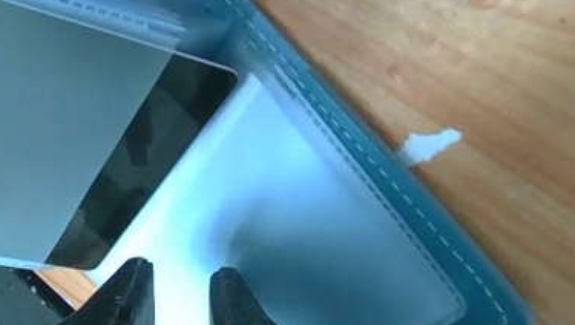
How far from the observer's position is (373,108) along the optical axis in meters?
0.117

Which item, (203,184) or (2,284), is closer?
(203,184)

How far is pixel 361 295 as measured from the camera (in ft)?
0.415

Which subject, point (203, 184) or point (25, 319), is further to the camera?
point (25, 319)

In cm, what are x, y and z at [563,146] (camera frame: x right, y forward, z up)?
(4.0, 10.2, 0.2)

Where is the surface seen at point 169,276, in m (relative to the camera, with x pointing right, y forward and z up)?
(-0.029, 0.159, -0.028)

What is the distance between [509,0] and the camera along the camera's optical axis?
0.098 meters

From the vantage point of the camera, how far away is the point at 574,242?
0.348 feet

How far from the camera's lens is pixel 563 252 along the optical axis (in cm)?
10.8

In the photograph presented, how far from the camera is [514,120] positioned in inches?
4.10

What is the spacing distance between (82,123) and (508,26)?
73mm

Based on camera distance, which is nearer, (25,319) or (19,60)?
(19,60)

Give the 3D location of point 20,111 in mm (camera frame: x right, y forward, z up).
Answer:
(-48, 113, 9)

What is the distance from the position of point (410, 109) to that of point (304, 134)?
2.0 centimetres

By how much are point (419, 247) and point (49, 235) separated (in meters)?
0.081

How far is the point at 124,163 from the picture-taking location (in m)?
0.129

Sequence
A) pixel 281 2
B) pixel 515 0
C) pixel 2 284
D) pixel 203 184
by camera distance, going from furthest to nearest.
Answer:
pixel 2 284, pixel 203 184, pixel 281 2, pixel 515 0

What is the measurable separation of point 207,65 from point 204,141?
2.2 centimetres

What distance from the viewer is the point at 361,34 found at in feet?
0.369

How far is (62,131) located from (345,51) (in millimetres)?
53

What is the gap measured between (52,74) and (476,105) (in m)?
0.069

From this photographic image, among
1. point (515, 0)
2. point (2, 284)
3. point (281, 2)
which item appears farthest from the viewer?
point (2, 284)

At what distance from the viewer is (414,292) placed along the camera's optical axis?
0.394ft
